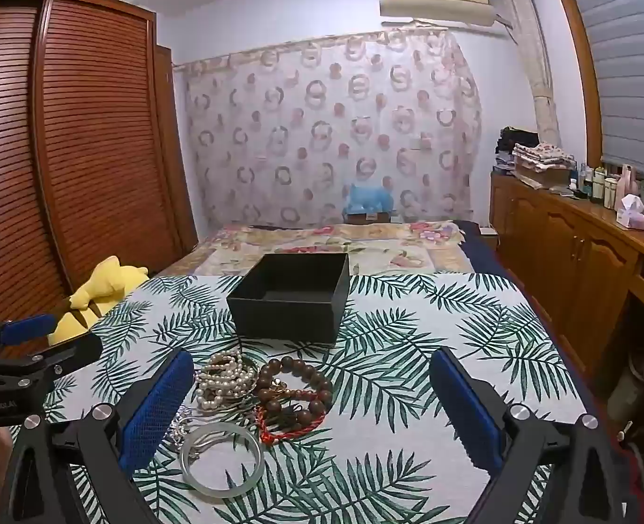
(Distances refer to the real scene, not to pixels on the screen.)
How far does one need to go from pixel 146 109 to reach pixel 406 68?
175.3 cm

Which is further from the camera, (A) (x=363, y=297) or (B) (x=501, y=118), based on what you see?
(B) (x=501, y=118)

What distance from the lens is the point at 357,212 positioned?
2.098m

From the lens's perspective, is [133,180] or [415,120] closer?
[133,180]

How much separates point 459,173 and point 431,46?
40.27 inches

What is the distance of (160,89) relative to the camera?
1.175m

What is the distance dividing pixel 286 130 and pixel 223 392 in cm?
213.5

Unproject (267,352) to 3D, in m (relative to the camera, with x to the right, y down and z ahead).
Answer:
(-0.064, 0.105, 0.323)

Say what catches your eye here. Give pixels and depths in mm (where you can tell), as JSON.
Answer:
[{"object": "open black box", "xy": [290, 296]}, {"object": "pale green bangle", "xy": [222, 461]}, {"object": "wooden cabinet", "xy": [572, 245]}, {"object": "brown bead bracelet", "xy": [297, 388]}, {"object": "wooden wardrobe", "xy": [79, 141], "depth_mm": 742}, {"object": "yellow plush toy", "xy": [102, 292], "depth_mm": 643}]

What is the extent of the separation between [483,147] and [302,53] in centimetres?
155.7

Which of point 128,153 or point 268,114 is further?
point 268,114

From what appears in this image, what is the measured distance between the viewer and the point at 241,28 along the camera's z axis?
173.0 centimetres

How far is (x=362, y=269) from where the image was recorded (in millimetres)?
1137

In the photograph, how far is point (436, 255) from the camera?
118.6 cm

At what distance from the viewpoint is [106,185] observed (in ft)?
3.047

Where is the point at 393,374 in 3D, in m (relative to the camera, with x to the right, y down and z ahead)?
(0.073, 0.113, 0.273)

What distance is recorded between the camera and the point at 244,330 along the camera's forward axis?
347 millimetres

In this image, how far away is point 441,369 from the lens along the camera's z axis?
96mm
